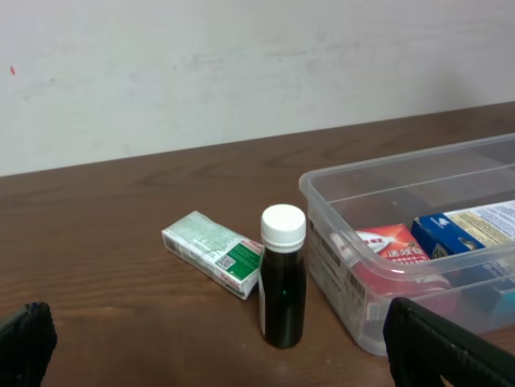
In normalised coordinates running from -1 at the right edge to +1 at the left edge, is the container at (337,187)'s horizontal coordinate positive or negative?
Answer: negative
Would the part of the container at (337,187) be in the half of this photo touching the neighbouring image if the neighbour went on the left?
Answer: no
